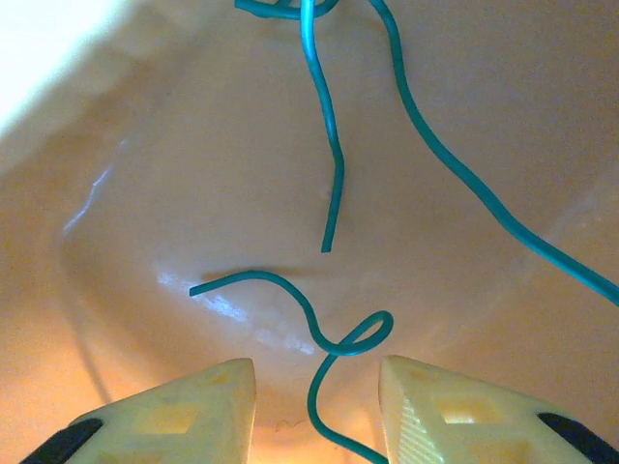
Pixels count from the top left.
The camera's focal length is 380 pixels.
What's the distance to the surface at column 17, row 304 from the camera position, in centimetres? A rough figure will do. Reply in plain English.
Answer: Relative to the camera, the surface at column 17, row 304 sits at a depth of 13 centimeters.
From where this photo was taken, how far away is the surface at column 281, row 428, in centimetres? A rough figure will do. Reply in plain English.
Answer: The camera sees the surface at column 281, row 428 at a depth of 16 centimeters.
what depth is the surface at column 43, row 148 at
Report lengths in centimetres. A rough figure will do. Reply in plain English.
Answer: Looking through the camera, the surface at column 43, row 148 is about 10 centimeters away.
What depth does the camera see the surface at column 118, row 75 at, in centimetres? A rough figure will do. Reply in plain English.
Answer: The surface at column 118, row 75 lies at roughly 11 centimeters from the camera.
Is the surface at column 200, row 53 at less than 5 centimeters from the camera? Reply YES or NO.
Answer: NO
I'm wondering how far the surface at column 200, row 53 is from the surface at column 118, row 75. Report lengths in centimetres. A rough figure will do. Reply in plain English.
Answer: The 3D distance between the surface at column 118, row 75 and the surface at column 200, row 53 comes to 3 centimeters.
